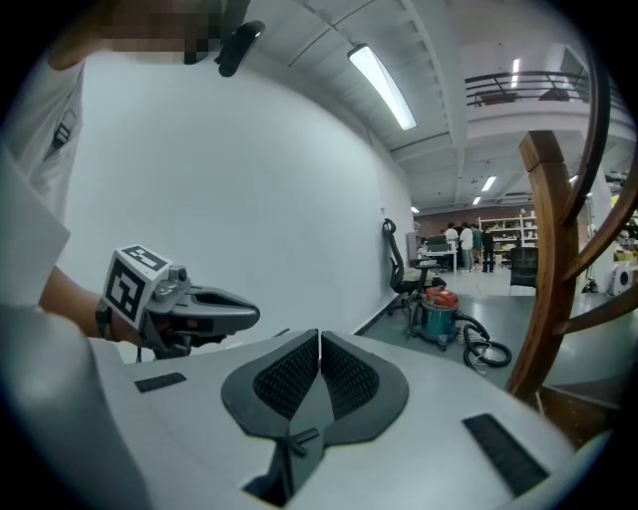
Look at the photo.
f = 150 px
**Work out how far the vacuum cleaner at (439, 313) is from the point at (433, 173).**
386.7 cm

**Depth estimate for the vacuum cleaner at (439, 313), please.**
98.3 cm

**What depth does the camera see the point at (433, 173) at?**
306.4 cm

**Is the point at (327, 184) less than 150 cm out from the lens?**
yes

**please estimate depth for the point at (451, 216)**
433.6 cm

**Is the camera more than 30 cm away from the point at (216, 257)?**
yes

